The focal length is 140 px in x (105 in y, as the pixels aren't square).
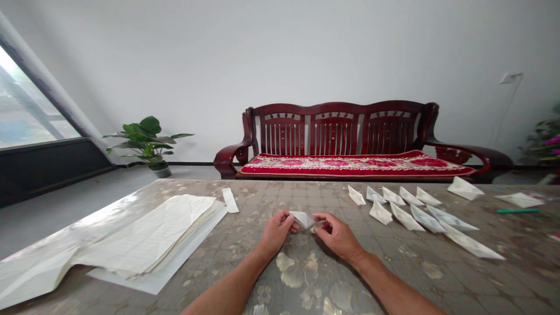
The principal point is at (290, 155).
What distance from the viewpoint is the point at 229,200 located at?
0.526 meters

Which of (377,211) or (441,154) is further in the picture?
(441,154)

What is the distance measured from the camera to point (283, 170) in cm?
98.1

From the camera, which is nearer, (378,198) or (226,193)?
(378,198)

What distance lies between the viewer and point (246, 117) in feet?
4.300

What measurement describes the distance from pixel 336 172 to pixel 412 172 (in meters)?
0.518

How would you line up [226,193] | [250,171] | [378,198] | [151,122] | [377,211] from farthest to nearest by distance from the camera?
[151,122] > [250,171] > [226,193] > [378,198] > [377,211]

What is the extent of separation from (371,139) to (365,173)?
1.999 feet

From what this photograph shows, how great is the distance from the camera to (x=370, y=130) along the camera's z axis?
4.321 feet

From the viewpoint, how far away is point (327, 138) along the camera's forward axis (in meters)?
1.372

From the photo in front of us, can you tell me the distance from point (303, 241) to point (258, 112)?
1402 mm

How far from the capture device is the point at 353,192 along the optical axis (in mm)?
521

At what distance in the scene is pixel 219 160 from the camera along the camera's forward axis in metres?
0.942

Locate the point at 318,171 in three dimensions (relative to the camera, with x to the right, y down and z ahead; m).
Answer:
(0.196, 0.149, 0.962)

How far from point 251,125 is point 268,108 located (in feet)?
0.949

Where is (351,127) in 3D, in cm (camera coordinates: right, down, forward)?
(59.2, -36.2, 133.8)

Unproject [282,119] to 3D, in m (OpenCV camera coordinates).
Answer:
(-0.078, -0.456, 1.321)

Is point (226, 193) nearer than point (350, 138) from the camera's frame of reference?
Yes

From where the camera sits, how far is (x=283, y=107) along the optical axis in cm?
132.6

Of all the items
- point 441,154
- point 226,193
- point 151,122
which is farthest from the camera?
point 151,122

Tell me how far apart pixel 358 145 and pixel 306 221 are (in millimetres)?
1238

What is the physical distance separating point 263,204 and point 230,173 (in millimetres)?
589

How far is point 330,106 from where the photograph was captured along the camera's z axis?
1275mm
